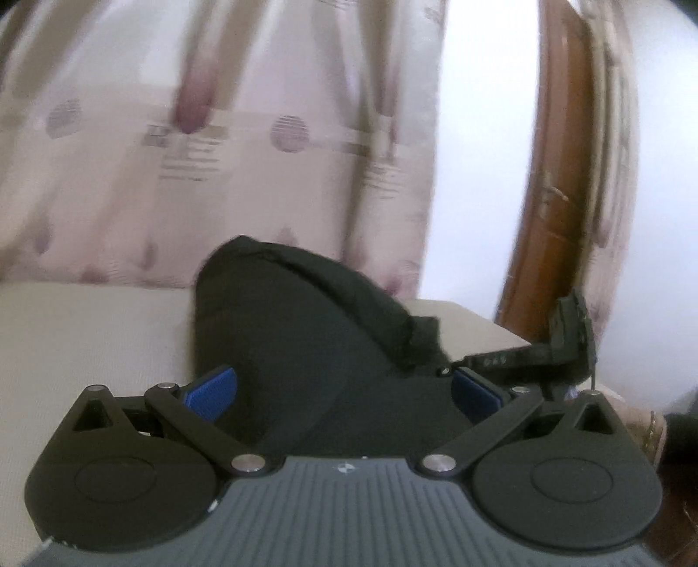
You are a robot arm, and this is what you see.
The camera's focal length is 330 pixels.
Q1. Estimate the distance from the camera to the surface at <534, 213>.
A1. The camera is 103.7 centimeters from the surface at <534, 213>.

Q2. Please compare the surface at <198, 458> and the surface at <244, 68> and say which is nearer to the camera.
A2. The closer one is the surface at <198, 458>.

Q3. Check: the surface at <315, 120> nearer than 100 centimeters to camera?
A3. yes

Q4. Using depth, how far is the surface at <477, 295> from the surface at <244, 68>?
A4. That's roughly 92.9 centimeters.

